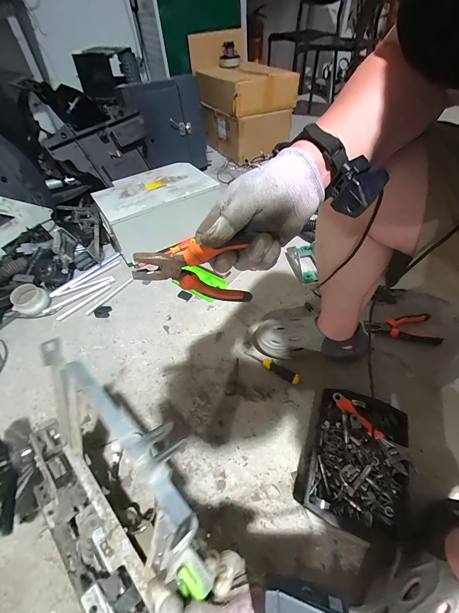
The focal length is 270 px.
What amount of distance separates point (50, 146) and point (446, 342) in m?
1.497

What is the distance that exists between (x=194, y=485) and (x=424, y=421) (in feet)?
1.781

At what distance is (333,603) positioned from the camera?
0.219 m

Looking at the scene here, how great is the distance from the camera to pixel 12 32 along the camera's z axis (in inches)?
53.81

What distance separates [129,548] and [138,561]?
22mm

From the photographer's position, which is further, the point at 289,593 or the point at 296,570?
the point at 296,570

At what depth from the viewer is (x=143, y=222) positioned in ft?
3.199

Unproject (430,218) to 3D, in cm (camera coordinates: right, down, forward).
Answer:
(27.7, -12.1, 37.2)

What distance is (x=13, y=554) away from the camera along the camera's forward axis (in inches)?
20.50

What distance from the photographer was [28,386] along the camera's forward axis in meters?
0.756

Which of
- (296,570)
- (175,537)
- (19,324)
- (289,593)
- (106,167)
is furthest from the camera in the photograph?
(106,167)

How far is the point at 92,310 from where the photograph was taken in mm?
909

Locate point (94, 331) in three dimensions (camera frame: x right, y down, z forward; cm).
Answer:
(-43.9, 8.1, 87.7)

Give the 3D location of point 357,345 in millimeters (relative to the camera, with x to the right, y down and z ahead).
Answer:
(331, 101, 700)

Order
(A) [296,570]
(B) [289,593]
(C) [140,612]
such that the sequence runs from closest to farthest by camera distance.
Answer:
(B) [289,593], (C) [140,612], (A) [296,570]

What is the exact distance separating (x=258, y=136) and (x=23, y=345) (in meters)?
1.480

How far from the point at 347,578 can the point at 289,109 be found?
6.228ft

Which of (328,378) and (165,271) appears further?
(328,378)

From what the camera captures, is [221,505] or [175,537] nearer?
[175,537]

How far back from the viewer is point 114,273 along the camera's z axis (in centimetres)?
103.1

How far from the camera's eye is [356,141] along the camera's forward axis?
28.5 centimetres

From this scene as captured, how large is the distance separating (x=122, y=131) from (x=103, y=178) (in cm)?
21.7

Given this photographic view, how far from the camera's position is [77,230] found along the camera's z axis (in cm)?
108.9
